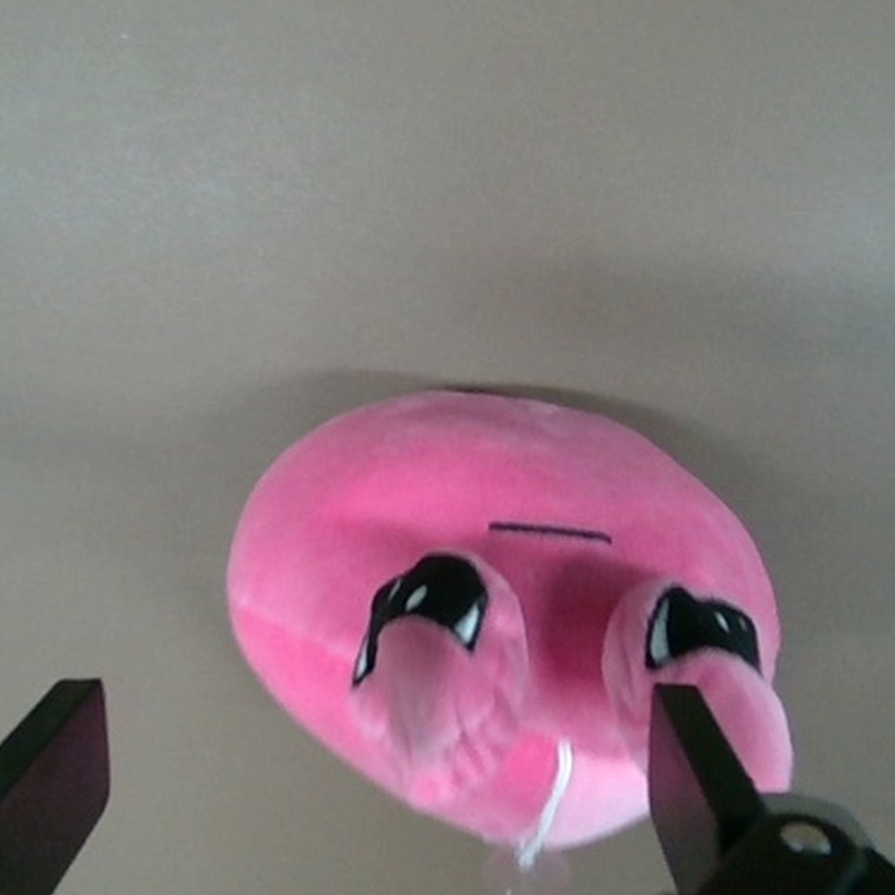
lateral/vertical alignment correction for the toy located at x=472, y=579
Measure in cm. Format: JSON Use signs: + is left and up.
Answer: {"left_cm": -1.9, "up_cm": 1.1}
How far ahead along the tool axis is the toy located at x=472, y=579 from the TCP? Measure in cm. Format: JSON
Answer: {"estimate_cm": 6.0}
